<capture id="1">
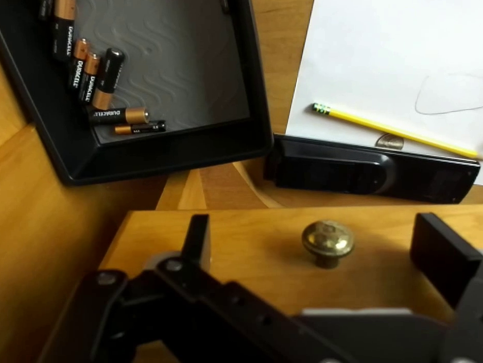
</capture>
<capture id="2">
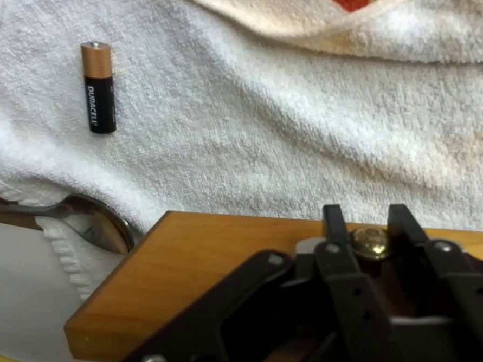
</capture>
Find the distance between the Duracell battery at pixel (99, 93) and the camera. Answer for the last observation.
0.217 m
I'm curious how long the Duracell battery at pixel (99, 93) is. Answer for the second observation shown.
0.051 m
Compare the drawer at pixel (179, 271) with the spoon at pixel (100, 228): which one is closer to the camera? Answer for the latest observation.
the drawer
